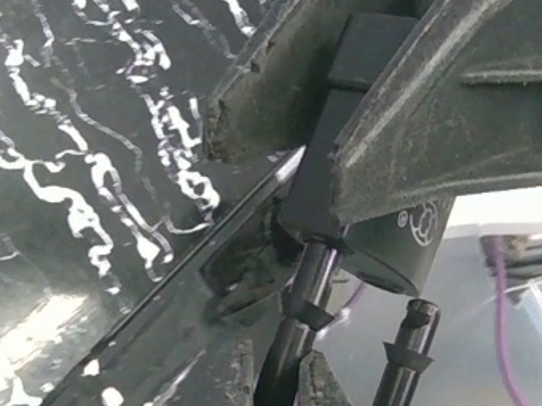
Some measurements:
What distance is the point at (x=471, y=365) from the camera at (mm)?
791

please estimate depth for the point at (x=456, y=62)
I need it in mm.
129

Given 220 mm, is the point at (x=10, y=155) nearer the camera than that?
Nope.

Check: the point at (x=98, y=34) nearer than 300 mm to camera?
Nope.

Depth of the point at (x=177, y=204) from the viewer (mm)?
591

